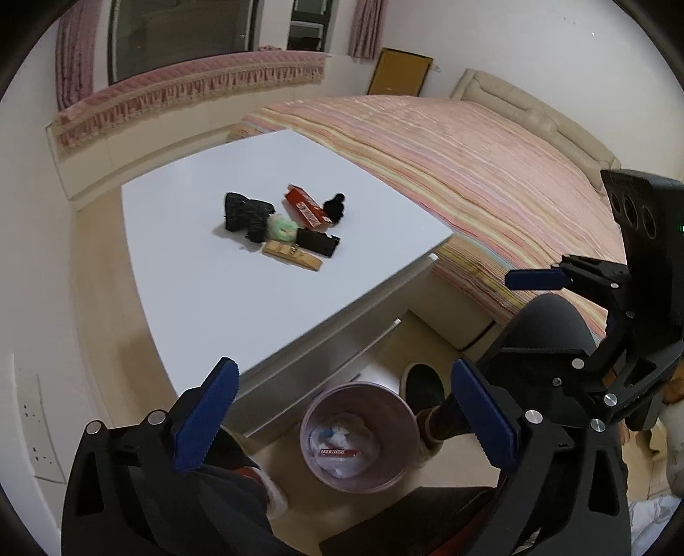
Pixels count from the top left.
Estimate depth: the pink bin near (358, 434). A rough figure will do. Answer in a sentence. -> The pink bin near (358, 434) lies at roughly 56 centimetres from the camera.
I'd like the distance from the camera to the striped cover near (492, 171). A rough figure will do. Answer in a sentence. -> The camera is separated from the striped cover near (492, 171) by 71 centimetres.
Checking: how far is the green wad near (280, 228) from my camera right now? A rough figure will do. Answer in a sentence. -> From where the picture was taken, the green wad near (280, 228) is about 25 centimetres away.
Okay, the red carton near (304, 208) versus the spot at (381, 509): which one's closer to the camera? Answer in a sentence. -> For the red carton near (304, 208) versus the spot at (381, 509), closer to the camera is the red carton near (304, 208).
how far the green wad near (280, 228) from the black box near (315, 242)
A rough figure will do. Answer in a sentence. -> A straight line from the green wad near (280, 228) to the black box near (315, 242) would be 4 centimetres long.
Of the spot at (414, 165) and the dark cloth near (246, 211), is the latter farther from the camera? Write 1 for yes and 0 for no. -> 0
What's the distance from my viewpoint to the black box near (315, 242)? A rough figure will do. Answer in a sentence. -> The black box near (315, 242) sits 25 centimetres from the camera.
